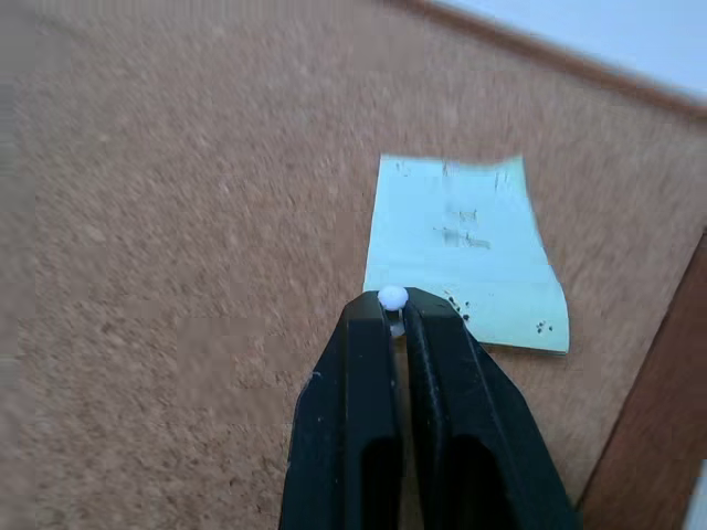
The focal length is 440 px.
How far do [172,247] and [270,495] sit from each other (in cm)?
7.4

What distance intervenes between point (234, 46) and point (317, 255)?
12.7cm

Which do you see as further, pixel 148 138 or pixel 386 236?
pixel 148 138

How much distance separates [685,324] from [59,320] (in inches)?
6.58

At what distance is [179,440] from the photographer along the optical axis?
0.097 meters

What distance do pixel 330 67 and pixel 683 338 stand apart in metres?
0.162

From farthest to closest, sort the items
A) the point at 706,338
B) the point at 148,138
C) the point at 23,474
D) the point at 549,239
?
the point at 148,138 → the point at 549,239 → the point at 706,338 → the point at 23,474

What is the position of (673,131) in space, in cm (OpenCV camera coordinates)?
(12.9, -5.3, 17.0)

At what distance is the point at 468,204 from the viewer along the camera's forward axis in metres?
0.141

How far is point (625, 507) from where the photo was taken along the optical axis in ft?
0.296

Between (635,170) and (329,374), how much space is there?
0.145 metres

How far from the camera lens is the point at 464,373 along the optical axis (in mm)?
68

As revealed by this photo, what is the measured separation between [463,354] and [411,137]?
0.110 meters

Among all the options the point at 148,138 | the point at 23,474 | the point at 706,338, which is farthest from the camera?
the point at 148,138

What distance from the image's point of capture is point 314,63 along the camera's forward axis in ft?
0.627

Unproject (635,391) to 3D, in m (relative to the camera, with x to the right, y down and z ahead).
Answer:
(0.070, 0.031, 0.105)

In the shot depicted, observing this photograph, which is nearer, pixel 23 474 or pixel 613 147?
pixel 23 474

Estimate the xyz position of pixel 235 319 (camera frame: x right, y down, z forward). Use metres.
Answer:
(-0.030, 0.014, 0.115)

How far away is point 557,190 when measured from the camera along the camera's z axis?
0.486 ft

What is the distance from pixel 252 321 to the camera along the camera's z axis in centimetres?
11.5

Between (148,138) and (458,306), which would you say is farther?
(148,138)

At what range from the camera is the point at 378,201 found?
0.464 feet

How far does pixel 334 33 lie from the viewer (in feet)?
0.681
